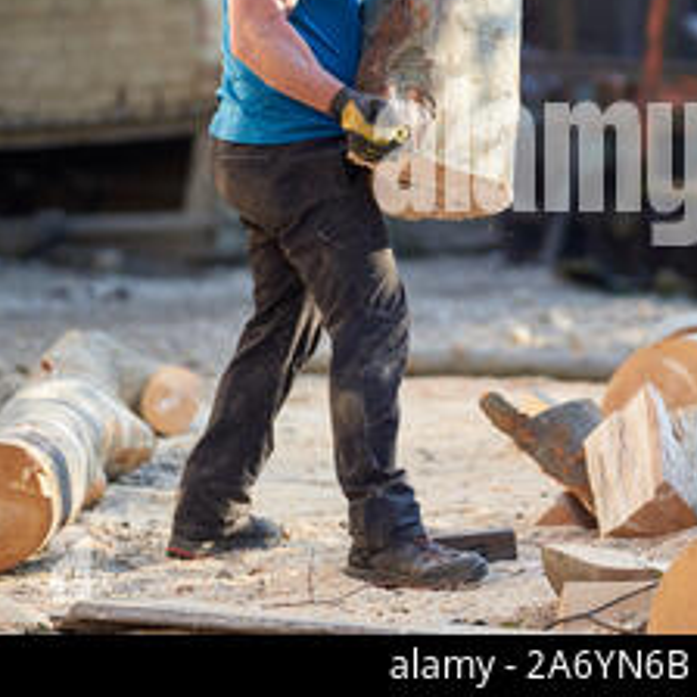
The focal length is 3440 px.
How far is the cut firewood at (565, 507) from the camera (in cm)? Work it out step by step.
Endpoints: (535, 520), (595, 522)
Actual span ≈ 15.9 cm
Span in the image = √((595 - 535)² + (522 - 520)²) = 60 px
Depth = focal length × actual span / span in the image = 3440 × 15.9 / 60 = 911.6 cm
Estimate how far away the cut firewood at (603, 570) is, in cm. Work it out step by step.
Endpoints: (542, 568), (667, 562)
Actual span ≈ 25.0 cm
Span in the image = √((667 - 542)² + (568 - 562)²) = 125 px
Depth = focal length × actual span / span in the image = 3440 × 25.0 / 125 = 688.0 cm
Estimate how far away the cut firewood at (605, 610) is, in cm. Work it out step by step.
Endpoints: (555, 607), (651, 605)
Actual span ≈ 18.3 cm
Span in the image = √((651 - 555)² + (607 - 605)²) = 96 px
Depth = focal length × actual span / span in the image = 3440 × 18.3 / 96 = 655.8 cm
